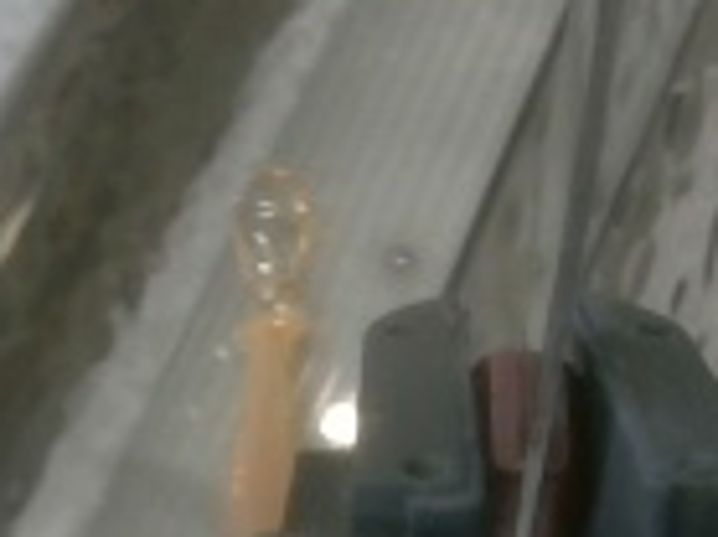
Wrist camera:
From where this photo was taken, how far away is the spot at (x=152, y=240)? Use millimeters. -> Roughly 379 millimeters from the viewpoint.
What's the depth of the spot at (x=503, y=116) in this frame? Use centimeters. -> The depth is 35 centimeters.
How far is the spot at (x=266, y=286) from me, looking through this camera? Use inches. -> 14 inches or so.
